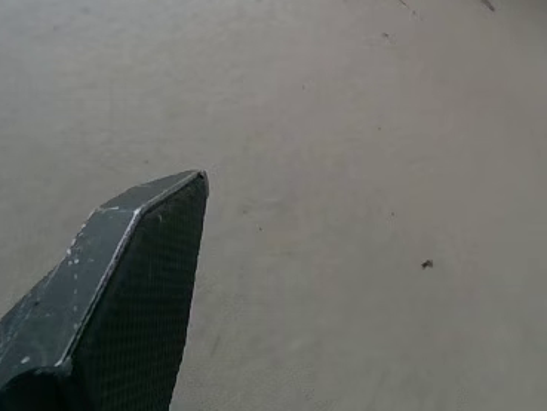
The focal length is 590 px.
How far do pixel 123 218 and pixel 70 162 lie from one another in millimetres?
81

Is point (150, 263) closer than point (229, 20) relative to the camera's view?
Yes

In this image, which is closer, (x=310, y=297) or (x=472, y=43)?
(x=310, y=297)

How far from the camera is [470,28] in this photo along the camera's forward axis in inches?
7.82

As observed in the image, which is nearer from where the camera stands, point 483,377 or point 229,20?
point 483,377

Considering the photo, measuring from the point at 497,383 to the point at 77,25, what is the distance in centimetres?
15.0

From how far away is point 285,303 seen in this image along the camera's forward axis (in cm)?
13.7

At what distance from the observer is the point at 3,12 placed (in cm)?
17.6

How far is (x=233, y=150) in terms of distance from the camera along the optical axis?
0.158m

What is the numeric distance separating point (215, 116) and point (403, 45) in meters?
0.071

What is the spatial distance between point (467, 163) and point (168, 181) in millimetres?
101

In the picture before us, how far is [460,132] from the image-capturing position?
17.1cm

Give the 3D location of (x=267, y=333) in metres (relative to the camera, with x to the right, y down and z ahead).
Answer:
(-0.001, 0.028, 0.133)

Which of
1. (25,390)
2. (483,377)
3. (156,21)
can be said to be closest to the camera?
(25,390)

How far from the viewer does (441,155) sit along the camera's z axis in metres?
0.165

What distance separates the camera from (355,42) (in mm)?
187

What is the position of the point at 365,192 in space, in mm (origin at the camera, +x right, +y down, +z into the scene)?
(25, -4, 156)

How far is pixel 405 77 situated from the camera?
7.10 inches

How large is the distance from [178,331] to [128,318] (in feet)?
0.059

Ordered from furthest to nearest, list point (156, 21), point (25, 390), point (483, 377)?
1. point (156, 21)
2. point (483, 377)
3. point (25, 390)

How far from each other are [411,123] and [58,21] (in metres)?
0.109

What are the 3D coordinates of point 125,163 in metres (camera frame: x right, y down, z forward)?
(-0.037, -0.011, 0.152)

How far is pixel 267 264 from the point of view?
0.142 meters
